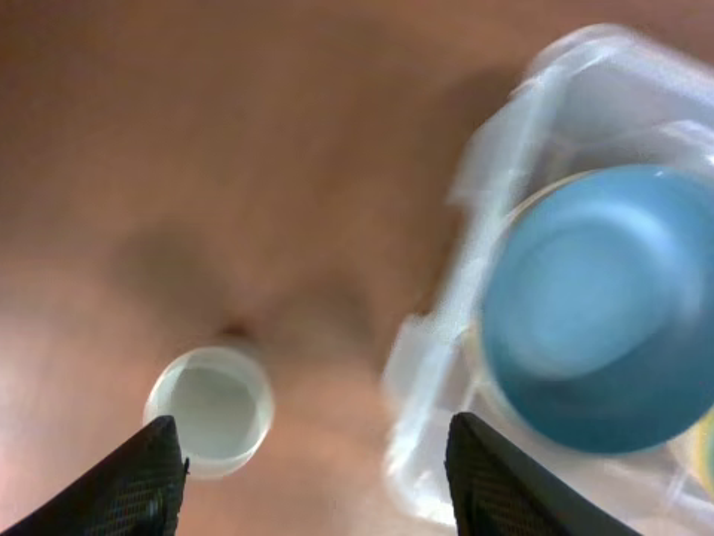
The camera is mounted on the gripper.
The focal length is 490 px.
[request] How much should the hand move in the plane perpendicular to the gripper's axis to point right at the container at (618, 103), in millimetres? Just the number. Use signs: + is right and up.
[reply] [187, 33]
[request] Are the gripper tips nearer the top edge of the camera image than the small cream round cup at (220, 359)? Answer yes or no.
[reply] No.
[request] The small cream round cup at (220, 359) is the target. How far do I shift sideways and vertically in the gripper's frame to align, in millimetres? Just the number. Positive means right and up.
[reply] [-72, -144]
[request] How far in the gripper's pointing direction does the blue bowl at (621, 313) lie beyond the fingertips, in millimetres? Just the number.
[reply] 250
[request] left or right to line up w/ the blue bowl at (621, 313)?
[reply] right
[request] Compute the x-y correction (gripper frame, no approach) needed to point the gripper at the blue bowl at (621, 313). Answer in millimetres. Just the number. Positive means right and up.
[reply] [235, -123]
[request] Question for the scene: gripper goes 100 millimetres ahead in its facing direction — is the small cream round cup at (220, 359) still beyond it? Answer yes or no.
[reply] Yes.
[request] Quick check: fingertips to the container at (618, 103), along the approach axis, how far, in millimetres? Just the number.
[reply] 244
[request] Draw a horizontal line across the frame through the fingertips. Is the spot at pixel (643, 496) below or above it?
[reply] Below.
